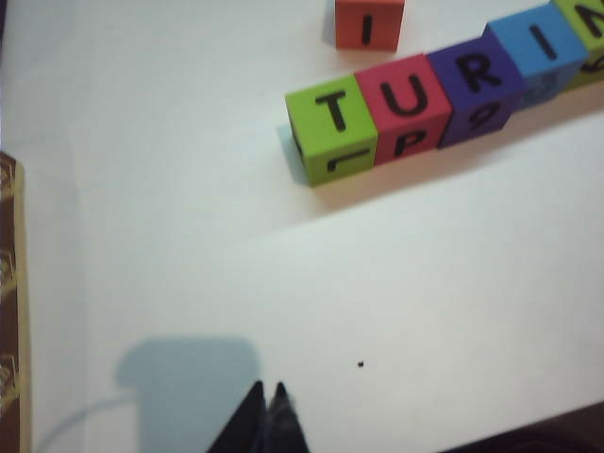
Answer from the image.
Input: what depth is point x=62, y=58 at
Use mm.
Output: Its depth is about 380 millimetres.
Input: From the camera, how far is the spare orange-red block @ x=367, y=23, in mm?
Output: The spare orange-red block @ x=367, y=23 sits about 332 millimetres away.
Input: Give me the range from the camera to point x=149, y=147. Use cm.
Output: The depth is 34.3 centimetres.
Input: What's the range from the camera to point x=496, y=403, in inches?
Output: About 10.4 inches from the camera.
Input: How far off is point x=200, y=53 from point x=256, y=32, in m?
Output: roughly 0.051 metres
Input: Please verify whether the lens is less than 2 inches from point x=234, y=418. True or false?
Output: false
